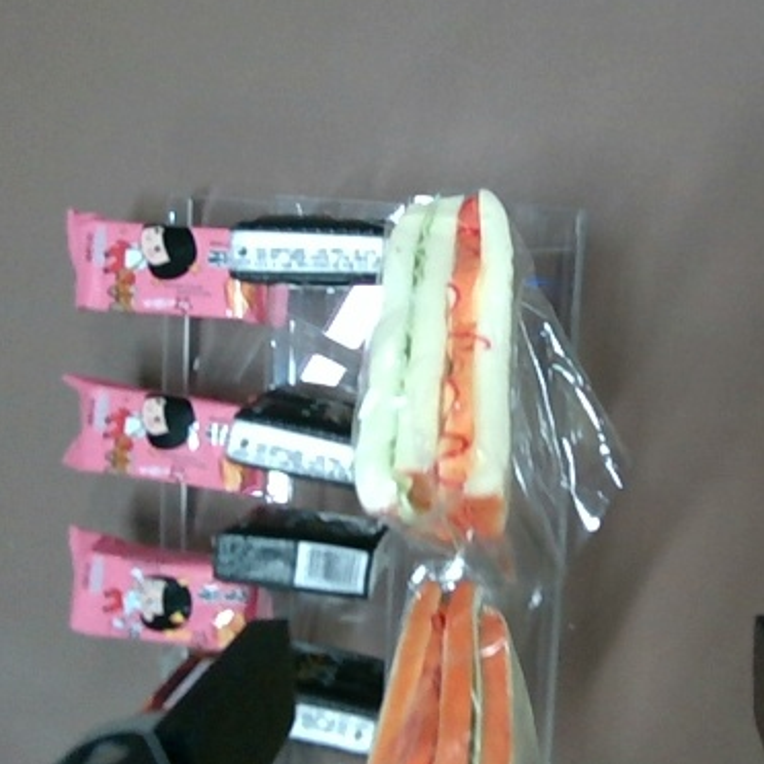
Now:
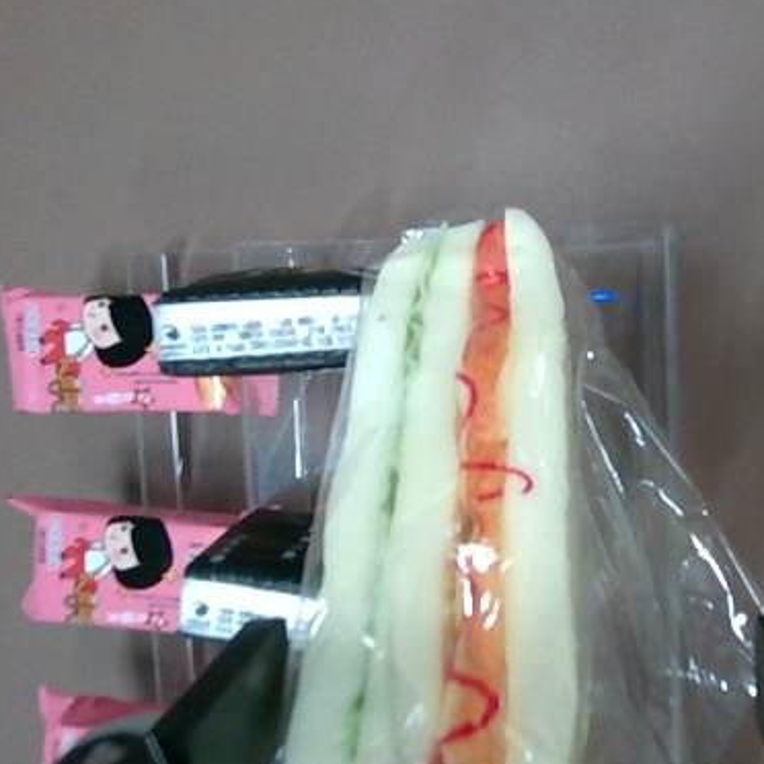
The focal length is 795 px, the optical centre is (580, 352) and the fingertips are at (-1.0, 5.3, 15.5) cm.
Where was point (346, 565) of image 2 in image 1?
[383, 379]
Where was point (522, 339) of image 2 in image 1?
[488, 267]
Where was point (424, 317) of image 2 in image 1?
[426, 251]
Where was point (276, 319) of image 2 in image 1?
[315, 248]
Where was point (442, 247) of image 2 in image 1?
[437, 209]
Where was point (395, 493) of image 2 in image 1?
[410, 346]
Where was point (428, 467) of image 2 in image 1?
[429, 333]
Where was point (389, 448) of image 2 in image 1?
[405, 322]
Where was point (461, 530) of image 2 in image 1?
[448, 367]
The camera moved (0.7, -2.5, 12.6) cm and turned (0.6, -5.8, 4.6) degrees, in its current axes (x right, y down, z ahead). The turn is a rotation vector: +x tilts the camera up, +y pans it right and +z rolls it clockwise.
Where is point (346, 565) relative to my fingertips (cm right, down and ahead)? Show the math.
In image 1: (383, 379)
Lens distortion: small
Corrected for the turn = (383, 379) rotated by (-0.6, 5.8, -4.6) degrees = (470, 399)
Disparity in y = 399 - 565 = -166 px
Pixels from centre = 399 - 352 = 47 px
Depth = (focal length · move down - pixels from centre · move ahead) / disparity = (795 · (-2.5) - 47 · 12.6) / (-166) = (-1987.5 - 592.2) / (-166) = -2579.7 / (-166) = 15.5 cm
Right of the camera = (x - centre x) · depth / focal length = (346 - 580) · 15.5 / 795 = -4.6 cm
Down from the camera = (y - centre y) · depth / focal length = (565 - 352) · 15.5 / 795 = 4.2 cm
Offset = (right, down, depth) - fingertips = (-4.6, 4.2, 15.5) - (-1.0, 5.3, 15.5) = (-3.6, -1.1, 0.0) cm
Between the fingers? maybe
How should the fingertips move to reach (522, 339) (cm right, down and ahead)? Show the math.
In image 1: (488, 267)
Lens distortion: small
Corrected for the turn = (488, 267) rotated by (-0.6, 5.8, -4.6) degrees = (563, 280)
Disparity in y = 280 - 339 = -59 px
Pixels from centre = 280 - 352 = -72 px
Depth = (focal length · move down - pixels from centre · move ahead) / disparity = (795 · (-2.5) - (-72) · 12.6) / (-59) = (-1987.5 - (-907.2)) / (-59) = -1080.3 / (-59) = 18.3 cm
Right of the camera = (x - centre x) · depth / focal length = (522 - 580) · 18.3 / 795 = -1.3 cm
Down from the camera = (y - centre y) · depth / focal length = (339 - 352) · 18.3 / 795 = -0.3 cm
Offset = (right, down, depth) - fingertips = (-1.3, -0.3, 18.3) - (-1.0, 5.3, 15.5) = (-0.3, -5.6, 2.8) cm
Between the fingers? no
